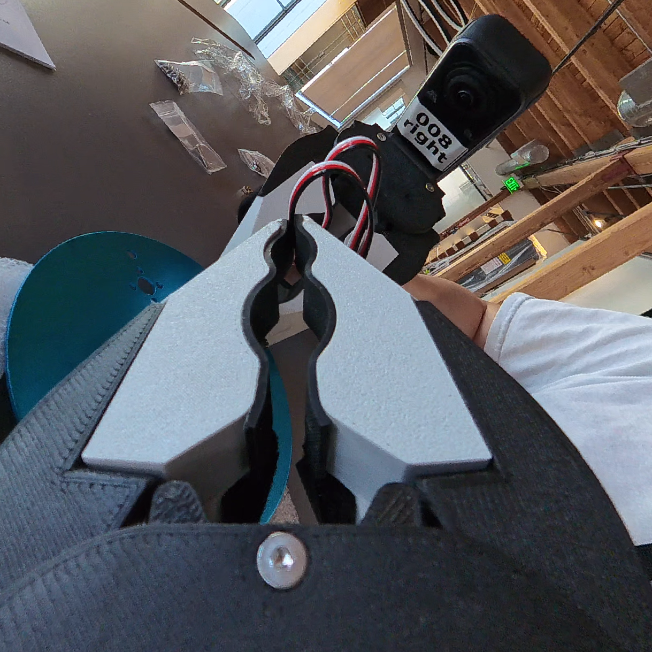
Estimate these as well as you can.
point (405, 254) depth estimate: 226 millimetres
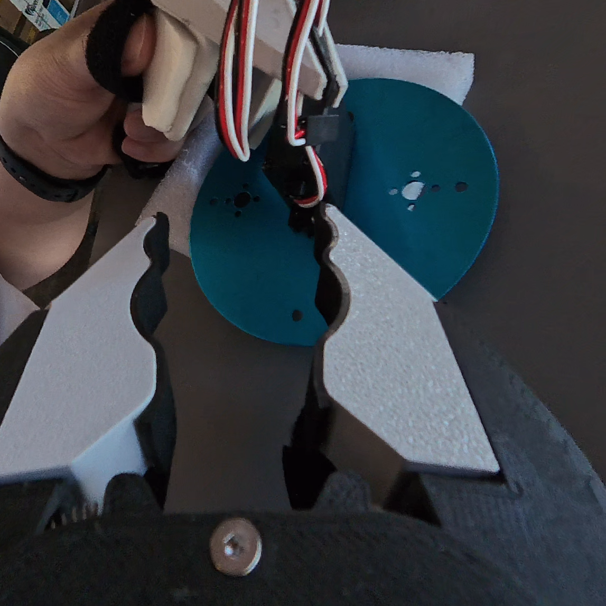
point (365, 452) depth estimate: 72 millimetres
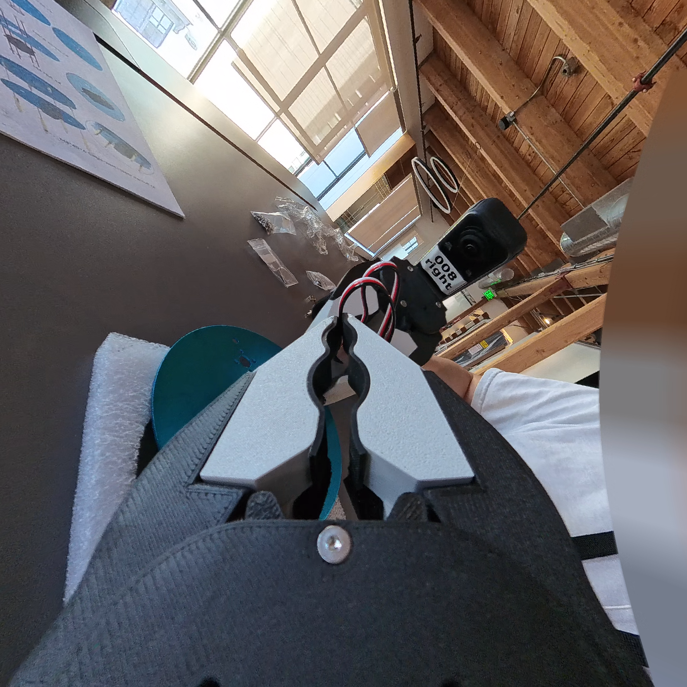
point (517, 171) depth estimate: 4210 millimetres
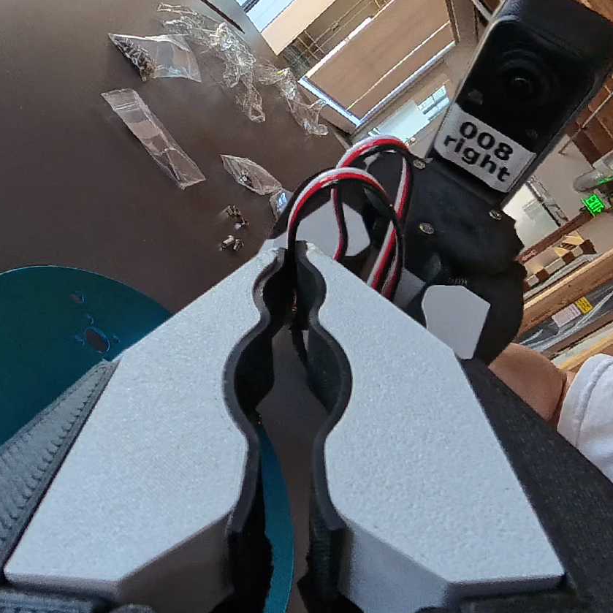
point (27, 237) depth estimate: 196 millimetres
